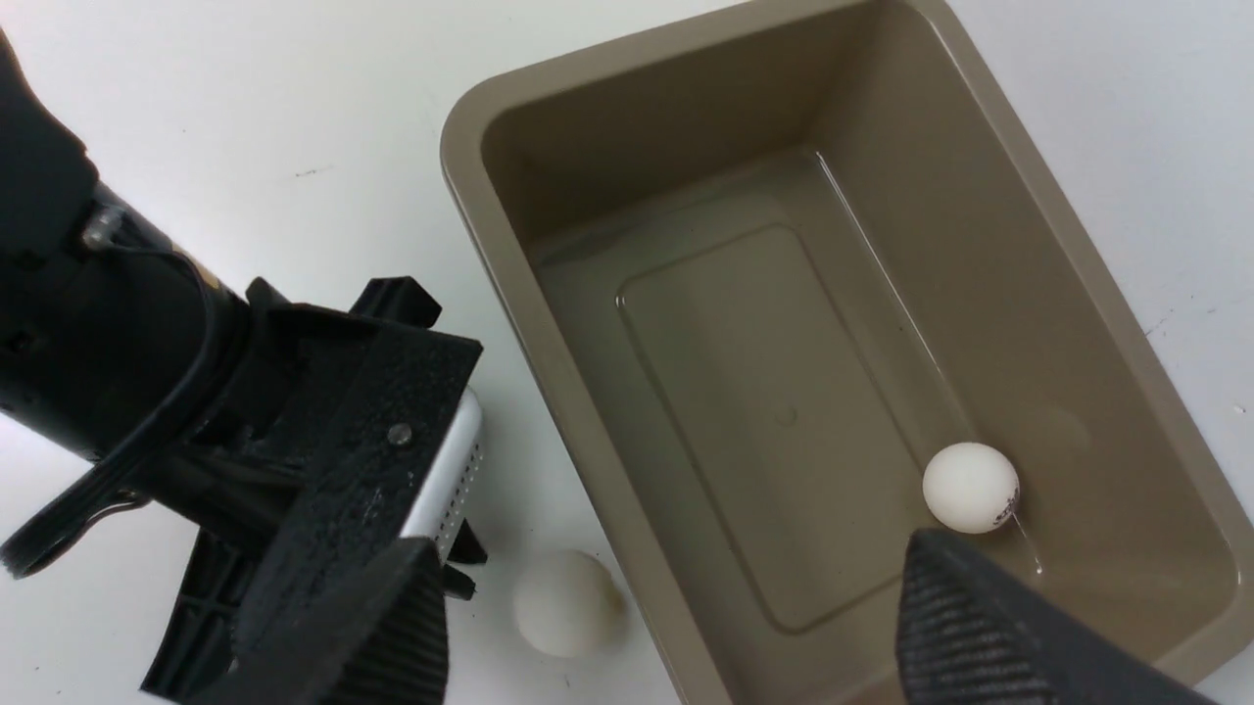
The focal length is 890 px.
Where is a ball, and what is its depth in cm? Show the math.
Pixel: (968, 476)
Endpoints: (923, 488), (1019, 488)
Size in pixels = 1019 - 923 = 96 px
Actual size ~ 4.1 cm
Distance = focal length * actual size / size in pixels = 890 * 4.1 / 96 = 38.0 cm
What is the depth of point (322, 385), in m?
0.236
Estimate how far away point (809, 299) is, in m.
0.427
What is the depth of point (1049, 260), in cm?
35.6
